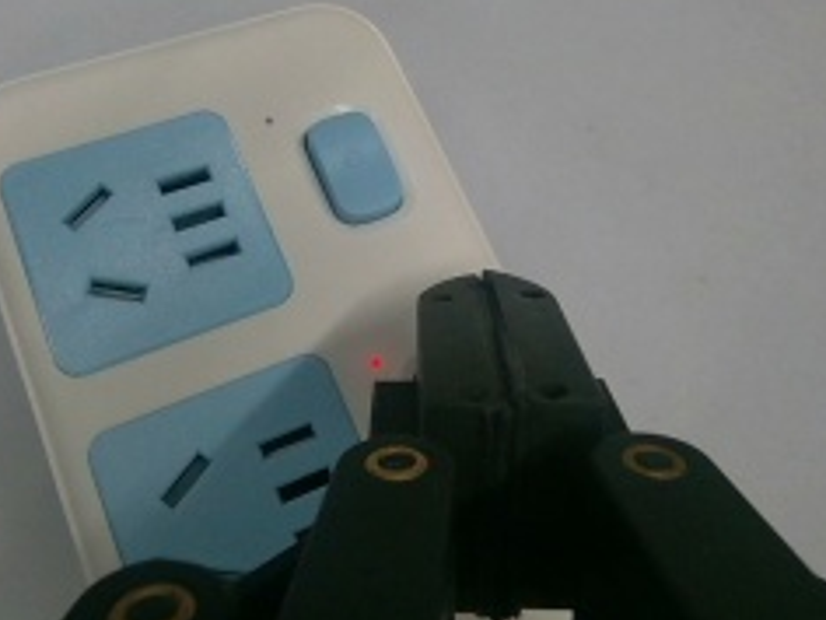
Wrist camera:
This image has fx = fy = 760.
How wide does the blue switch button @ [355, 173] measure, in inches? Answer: 0.5
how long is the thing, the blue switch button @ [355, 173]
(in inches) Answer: 0.7
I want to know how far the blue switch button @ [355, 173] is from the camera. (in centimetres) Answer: 12.1
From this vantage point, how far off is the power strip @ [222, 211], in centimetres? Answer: 11.5
